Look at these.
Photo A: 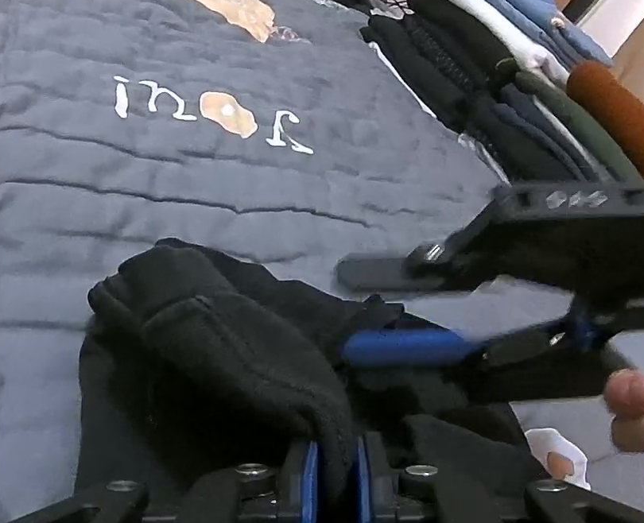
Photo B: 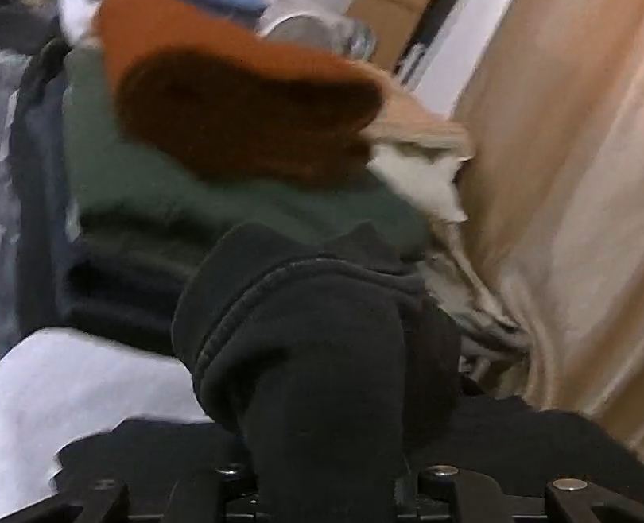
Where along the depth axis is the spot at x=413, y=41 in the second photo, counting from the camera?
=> Roughly 162 centimeters
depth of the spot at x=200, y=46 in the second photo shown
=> Roughly 32 centimeters
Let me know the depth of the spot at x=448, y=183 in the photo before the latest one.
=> Roughly 68 centimeters
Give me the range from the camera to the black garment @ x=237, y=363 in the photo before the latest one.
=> Roughly 16 centimeters
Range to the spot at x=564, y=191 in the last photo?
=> Roughly 112 centimeters
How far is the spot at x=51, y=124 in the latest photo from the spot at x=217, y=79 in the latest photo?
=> Roughly 17 centimeters
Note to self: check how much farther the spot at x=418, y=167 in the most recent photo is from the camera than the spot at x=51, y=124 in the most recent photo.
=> Roughly 90 centimeters
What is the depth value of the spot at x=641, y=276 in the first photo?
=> Roughly 21 centimeters
